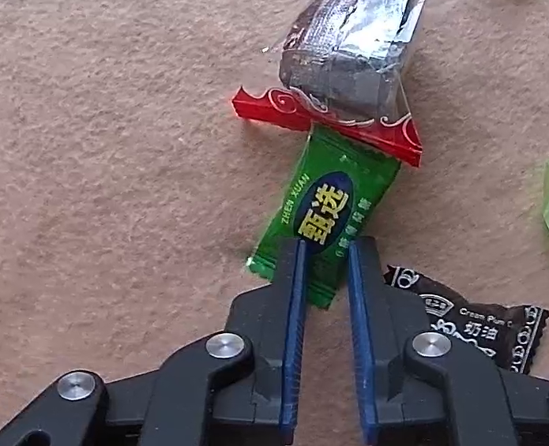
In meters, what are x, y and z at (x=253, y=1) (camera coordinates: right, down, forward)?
(-0.008, -0.069, 0.141)

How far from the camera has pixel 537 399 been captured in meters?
0.071

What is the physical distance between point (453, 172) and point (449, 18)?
5.2 centimetres

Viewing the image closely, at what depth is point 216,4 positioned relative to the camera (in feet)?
0.461

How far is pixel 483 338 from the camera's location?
0.115 m

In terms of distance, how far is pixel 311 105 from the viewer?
11.5 centimetres

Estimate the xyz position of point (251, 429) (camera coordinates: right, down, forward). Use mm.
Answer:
(-4, 34, 75)

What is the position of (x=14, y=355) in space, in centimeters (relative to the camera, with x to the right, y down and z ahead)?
(-7.5, 4.2, 12.4)

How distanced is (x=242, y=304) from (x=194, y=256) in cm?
3.2

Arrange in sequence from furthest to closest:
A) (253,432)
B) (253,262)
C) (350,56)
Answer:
(253,262) > (350,56) > (253,432)

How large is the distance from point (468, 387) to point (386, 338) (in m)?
0.020

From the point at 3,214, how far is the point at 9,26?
6.6cm

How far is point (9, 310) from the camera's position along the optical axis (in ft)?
0.414

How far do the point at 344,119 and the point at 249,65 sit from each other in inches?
1.56

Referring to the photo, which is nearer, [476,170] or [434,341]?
[434,341]

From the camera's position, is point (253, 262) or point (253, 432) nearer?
point (253, 432)

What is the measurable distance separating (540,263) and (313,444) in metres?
0.081

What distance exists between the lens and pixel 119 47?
0.139 meters

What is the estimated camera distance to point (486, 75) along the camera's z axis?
0.444 ft

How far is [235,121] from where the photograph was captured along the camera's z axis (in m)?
0.134

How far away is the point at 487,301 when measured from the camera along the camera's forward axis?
4.91 inches

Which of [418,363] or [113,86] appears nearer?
[418,363]

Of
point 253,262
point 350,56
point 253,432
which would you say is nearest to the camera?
point 253,432
